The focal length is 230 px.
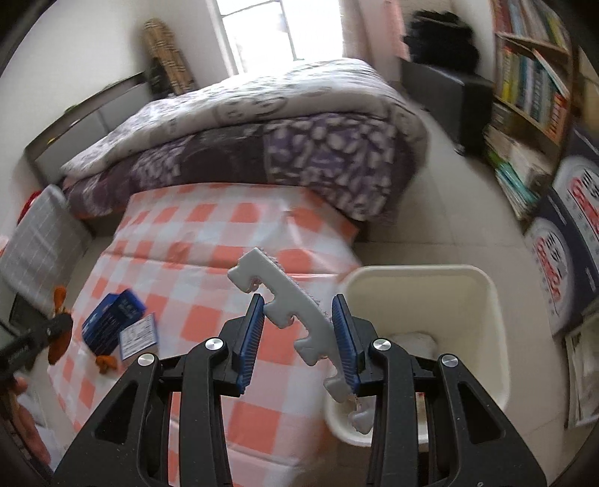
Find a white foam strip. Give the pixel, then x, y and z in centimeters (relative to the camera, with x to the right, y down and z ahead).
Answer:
(288, 300), at (-0.6, 2.8, 11.5)

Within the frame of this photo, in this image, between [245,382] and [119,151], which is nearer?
[245,382]

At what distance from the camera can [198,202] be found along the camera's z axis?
1.575 feet

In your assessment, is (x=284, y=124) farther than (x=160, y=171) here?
No

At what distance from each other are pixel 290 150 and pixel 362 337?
442 mm

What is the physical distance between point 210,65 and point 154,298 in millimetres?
2741

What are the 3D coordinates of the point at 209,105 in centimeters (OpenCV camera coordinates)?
(-25.8, -39.5, 53.2)

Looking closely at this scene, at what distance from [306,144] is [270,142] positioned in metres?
0.08

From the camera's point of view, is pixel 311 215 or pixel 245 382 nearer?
pixel 245 382

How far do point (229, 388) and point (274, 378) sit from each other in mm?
196

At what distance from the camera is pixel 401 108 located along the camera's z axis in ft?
1.42

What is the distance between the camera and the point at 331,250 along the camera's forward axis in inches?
13.57

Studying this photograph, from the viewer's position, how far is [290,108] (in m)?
0.46

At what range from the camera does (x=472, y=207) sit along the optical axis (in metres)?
0.66

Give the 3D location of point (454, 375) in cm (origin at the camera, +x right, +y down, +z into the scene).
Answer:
(5.0, 4.2, 5.4)

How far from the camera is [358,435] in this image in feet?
0.56

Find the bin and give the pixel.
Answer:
[498,318]

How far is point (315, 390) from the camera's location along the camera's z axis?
0.21 m

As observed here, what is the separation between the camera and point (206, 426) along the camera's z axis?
1.57 inches
